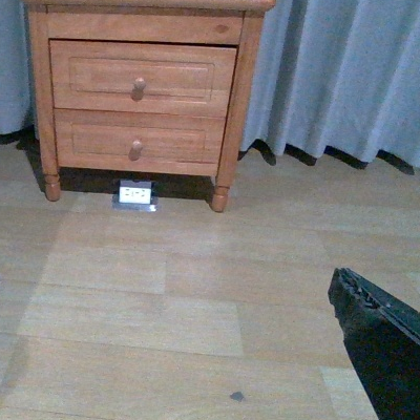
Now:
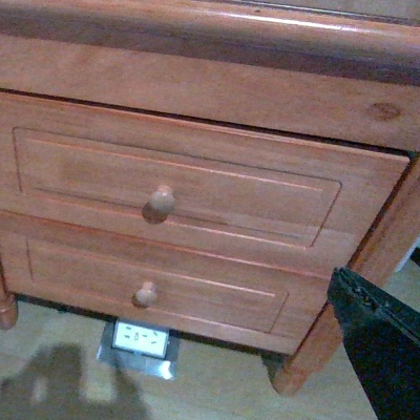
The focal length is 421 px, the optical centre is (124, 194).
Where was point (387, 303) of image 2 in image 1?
on the gripper
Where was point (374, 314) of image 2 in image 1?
on the gripper
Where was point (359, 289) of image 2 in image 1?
on the gripper
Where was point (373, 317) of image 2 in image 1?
on the gripper
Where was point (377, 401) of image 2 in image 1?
on the gripper
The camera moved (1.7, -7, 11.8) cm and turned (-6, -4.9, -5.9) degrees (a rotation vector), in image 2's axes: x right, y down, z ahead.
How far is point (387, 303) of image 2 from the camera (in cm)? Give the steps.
Match in image 1: it moves with the camera, so can't triangulate
Depth by eye ≈ 8.5 cm
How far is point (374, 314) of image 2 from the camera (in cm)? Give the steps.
Match in image 1: it moves with the camera, so can't triangulate
Depth by eye ≈ 8.6 cm
